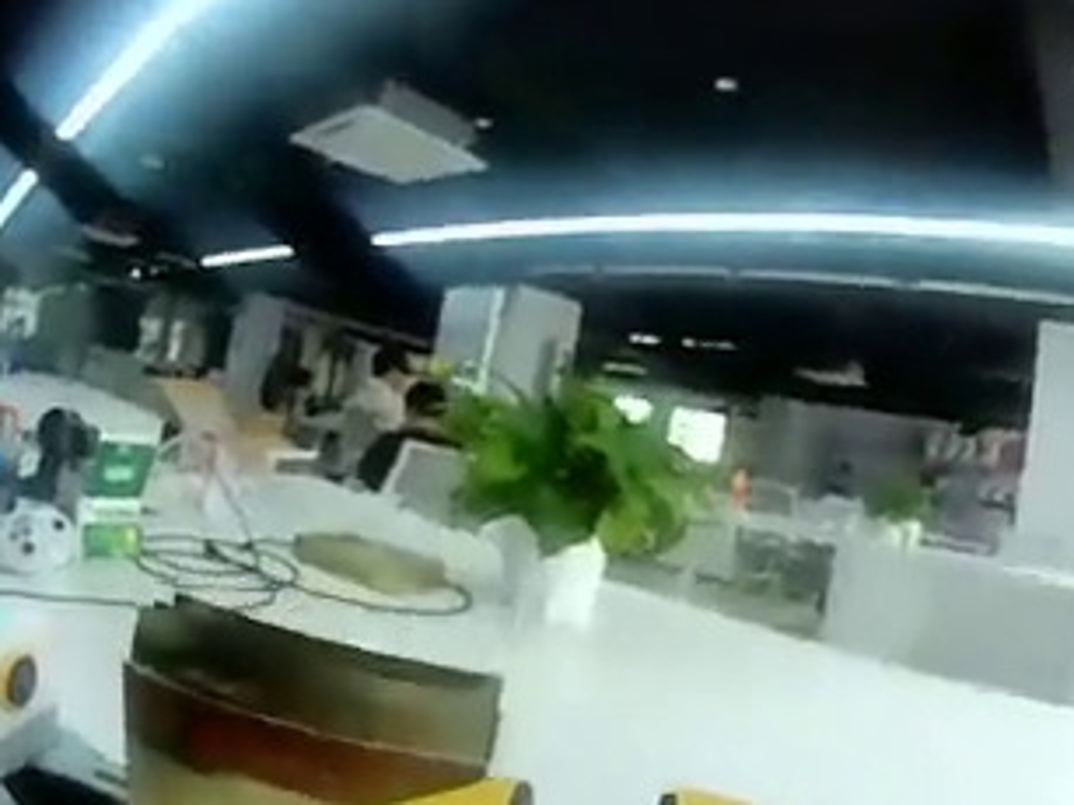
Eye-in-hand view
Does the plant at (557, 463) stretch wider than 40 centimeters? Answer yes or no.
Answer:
No
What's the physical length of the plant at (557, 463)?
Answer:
33.5 centimeters
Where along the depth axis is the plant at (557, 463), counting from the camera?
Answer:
90.2 centimeters
